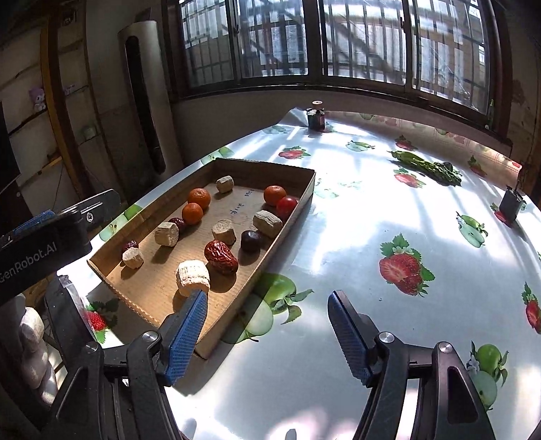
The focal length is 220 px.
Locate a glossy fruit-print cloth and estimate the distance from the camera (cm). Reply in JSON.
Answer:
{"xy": [398, 267], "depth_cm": 22.0}

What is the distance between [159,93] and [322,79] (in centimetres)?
133.4

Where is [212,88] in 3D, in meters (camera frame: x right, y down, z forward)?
(-0.502, -1.179, 1.644)

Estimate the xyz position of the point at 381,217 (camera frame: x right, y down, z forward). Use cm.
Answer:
(16.2, -0.6, 29.3)

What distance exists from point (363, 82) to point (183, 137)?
65.40 inches

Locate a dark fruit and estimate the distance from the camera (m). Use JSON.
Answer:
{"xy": [251, 240], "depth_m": 0.247}

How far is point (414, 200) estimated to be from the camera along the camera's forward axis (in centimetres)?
32.4

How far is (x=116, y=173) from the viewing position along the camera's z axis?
160.9cm

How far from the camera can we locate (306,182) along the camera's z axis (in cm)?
34.8

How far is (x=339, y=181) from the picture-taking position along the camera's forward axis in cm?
38.2

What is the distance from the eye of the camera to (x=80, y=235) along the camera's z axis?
66mm

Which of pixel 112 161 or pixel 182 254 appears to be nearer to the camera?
pixel 182 254

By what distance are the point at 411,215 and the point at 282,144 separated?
379 mm

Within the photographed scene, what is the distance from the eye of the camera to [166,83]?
155.9 centimetres

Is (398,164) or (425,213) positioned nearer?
(425,213)

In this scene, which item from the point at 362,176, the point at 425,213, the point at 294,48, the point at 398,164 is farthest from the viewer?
the point at 294,48

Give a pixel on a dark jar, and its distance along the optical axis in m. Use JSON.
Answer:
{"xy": [316, 119], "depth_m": 0.653}

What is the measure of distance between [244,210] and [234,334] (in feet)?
0.61

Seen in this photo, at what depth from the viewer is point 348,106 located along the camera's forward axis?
1.15 m

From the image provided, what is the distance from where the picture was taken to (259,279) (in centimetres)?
22.4

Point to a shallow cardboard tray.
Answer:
[295, 206]
